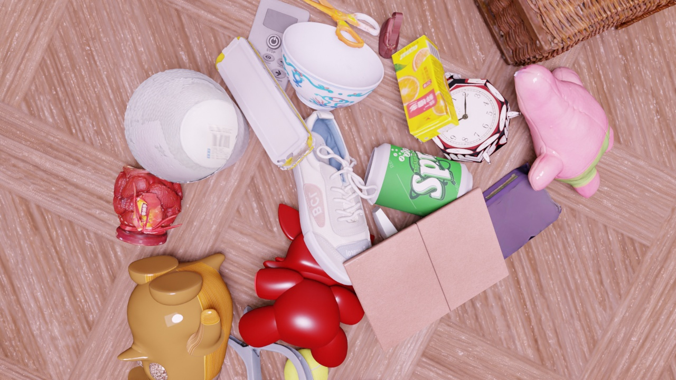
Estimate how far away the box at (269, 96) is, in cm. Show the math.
Edges: (228, 44), (299, 162)
Actual size ~ 18.4 cm
Apparent size = sqrt((299 - 228)**2 + (162 - 44)**2) = 138 px
Focal length ~ 480 px
Distance from the camera = focal length * actual size / apparent size = 480 * 18.4 / 138 = 64.0 cm
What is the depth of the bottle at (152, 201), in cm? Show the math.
Edges: (143, 169), (143, 245)
Actual size ~ 10.8 cm
Apparent size = 245 - 169 = 76 px
Distance from the camera = focal length * actual size / apparent size = 480 * 10.8 / 76 = 68.2 cm
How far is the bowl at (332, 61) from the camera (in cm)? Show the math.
Edges: (284, 67), (383, 67)
Actual size ~ 13.8 cm
Apparent size = 383 - 284 = 99 px
Distance from the camera = focal length * actual size / apparent size = 480 * 13.8 / 99 = 66.9 cm
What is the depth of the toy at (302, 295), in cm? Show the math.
Edges: (296, 210), (249, 345)
Actual size ~ 20.0 cm
Apparent size = sqrt((296 - 249)**2 + (345 - 210)**2) = 143 px
Distance from the camera = focal length * actual size / apparent size = 480 * 20.0 / 143 = 67.1 cm
